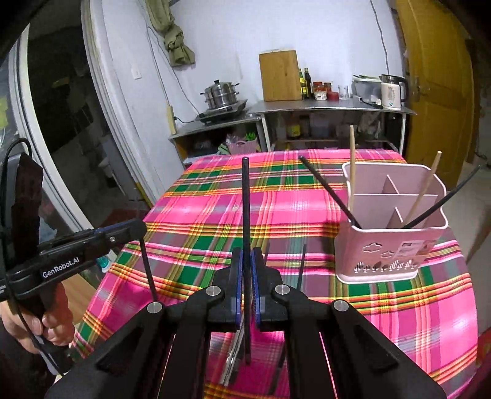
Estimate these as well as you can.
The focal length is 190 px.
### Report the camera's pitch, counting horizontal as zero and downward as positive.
36 degrees

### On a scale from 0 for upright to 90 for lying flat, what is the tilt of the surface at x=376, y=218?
3 degrees

